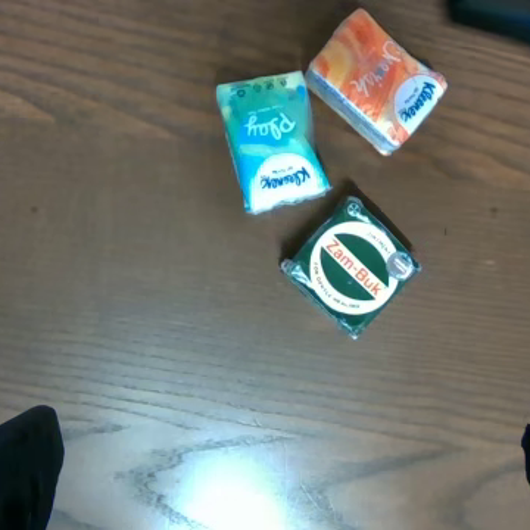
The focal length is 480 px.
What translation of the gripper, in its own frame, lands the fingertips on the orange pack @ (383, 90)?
5.5 cm right, 4.1 cm up, 23.1 cm forward
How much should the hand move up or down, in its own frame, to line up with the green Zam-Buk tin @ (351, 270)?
5.8 cm down
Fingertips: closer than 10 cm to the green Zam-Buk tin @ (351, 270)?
No
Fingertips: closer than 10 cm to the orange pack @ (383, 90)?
No
